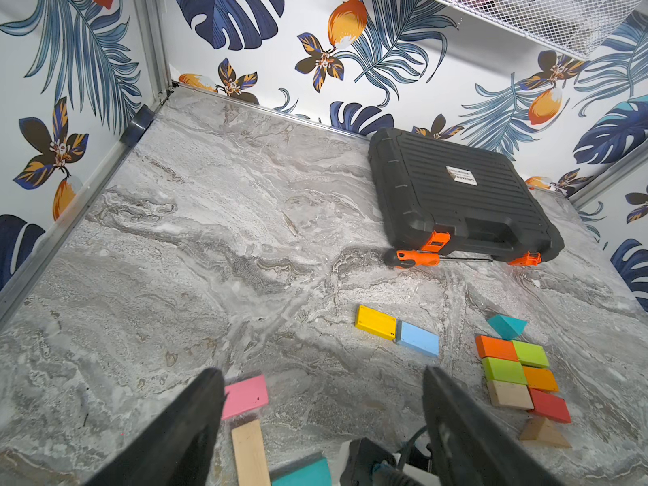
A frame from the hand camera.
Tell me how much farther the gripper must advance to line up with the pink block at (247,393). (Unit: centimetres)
Close to 13.3 centimetres.
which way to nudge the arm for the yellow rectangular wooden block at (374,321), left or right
Right, judging by the image.
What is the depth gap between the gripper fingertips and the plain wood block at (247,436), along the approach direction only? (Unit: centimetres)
Around 10.2 centimetres forward.
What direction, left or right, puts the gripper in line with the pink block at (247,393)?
From what I can see, left.
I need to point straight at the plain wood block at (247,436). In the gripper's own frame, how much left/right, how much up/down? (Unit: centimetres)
Go 8.1 centimetres to the left and 22.5 centimetres down.
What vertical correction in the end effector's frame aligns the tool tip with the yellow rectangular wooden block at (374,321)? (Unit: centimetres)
It's 20.5 centimetres down in the gripper's frame.
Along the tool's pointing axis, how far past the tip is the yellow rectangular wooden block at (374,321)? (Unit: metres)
Close to 0.237 metres.
